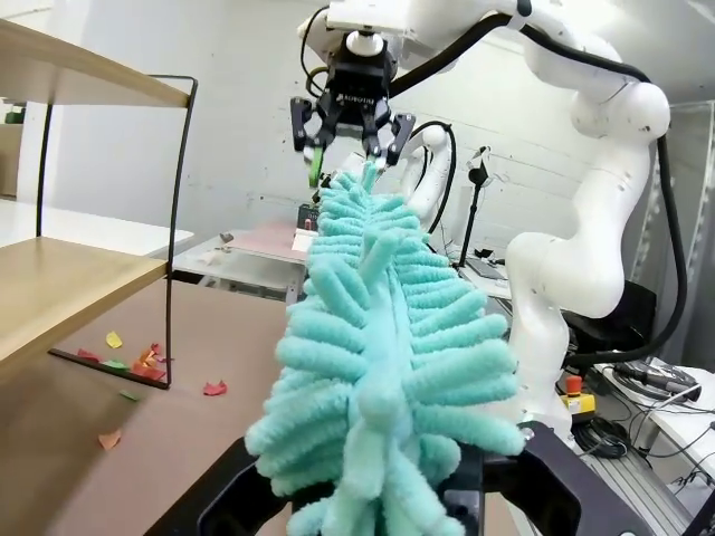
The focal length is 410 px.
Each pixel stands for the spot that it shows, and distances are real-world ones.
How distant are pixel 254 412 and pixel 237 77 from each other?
3.214 metres

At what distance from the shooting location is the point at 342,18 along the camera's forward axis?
335mm

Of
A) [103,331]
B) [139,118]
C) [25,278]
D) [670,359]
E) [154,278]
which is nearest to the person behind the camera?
[25,278]

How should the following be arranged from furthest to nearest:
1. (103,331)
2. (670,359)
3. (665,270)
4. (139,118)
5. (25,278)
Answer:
1. (665,270)
2. (670,359)
3. (139,118)
4. (103,331)
5. (25,278)

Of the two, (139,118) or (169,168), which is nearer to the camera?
(139,118)

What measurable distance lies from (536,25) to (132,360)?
0.723 m

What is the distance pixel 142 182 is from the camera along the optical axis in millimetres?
2287

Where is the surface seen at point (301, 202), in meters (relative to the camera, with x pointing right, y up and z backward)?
(-0.473, 0.591, -3.289)

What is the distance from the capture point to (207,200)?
3217mm

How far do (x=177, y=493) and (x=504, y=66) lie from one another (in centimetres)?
368.0

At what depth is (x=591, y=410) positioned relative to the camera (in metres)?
0.754

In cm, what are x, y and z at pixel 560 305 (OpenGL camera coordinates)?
(33.6, -5.2, -61.6)

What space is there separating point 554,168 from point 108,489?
3.828 meters

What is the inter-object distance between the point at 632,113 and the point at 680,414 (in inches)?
26.22

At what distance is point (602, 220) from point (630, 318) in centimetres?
219.0

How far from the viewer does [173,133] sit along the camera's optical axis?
256.7cm

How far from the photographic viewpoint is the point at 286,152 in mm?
3176

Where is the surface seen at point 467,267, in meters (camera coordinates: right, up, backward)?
(0.597, 0.037, -2.161)

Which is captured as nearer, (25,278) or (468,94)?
(25,278)

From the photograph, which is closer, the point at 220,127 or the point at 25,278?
the point at 25,278

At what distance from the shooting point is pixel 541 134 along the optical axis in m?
3.224

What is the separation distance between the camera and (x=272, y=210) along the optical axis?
3289mm

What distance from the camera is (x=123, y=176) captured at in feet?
6.716
